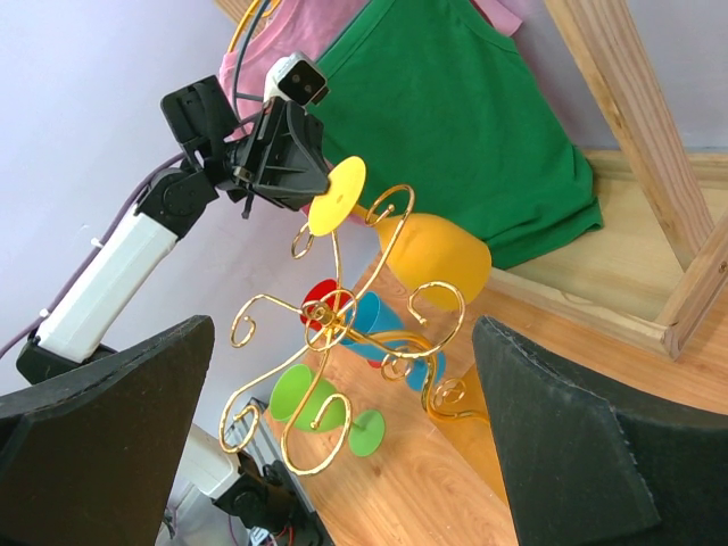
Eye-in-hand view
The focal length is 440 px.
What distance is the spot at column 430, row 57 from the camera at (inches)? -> approximately 21.9 in
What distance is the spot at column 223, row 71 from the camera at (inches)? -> approximately 24.8 in
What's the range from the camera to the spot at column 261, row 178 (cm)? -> approximately 43.3 cm
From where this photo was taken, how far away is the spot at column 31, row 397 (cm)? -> approximately 8.1 cm
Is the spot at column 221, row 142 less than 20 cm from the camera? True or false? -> false
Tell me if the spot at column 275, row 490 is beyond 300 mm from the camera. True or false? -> true
